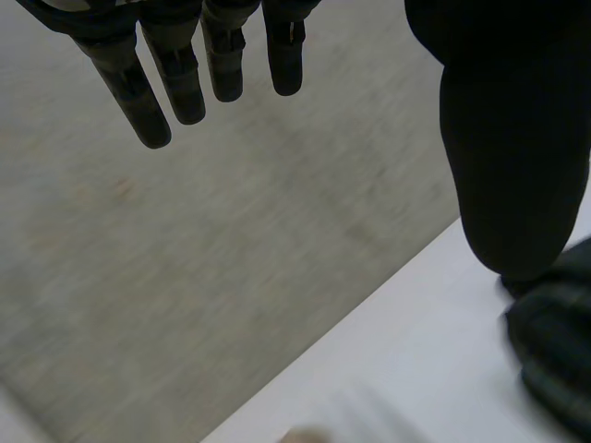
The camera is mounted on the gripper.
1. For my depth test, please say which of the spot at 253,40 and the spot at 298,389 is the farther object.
Looks like the spot at 253,40.
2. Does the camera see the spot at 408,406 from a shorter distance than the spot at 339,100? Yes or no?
Yes
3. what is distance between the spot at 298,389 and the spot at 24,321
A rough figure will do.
It's about 44 centimetres.
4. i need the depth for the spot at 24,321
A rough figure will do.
The spot at 24,321 sits about 56 centimetres away.
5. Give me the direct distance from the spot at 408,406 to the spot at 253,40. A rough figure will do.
About 61 centimetres.
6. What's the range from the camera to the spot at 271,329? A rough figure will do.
I'd say 64 centimetres.
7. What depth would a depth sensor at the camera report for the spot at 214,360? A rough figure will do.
Close to 62 centimetres.
